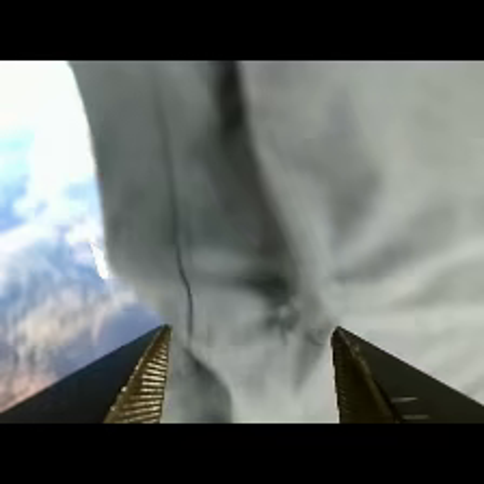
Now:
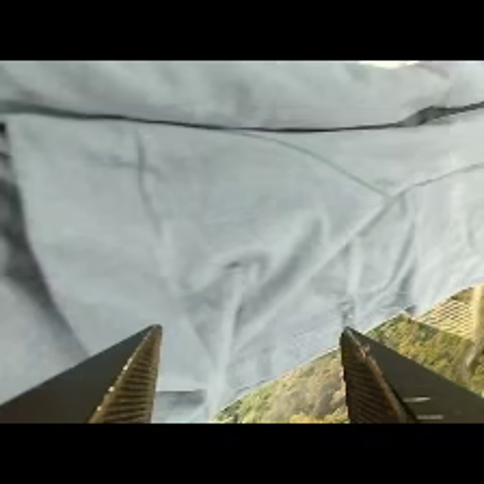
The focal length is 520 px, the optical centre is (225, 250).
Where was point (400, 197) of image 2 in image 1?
out of view
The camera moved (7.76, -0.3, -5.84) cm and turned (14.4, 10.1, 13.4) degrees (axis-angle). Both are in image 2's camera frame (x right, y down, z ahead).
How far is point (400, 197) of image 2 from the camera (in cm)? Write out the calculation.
Same point in image 1: out of view, so can't triangulate
Depth ≈ 43.5 cm
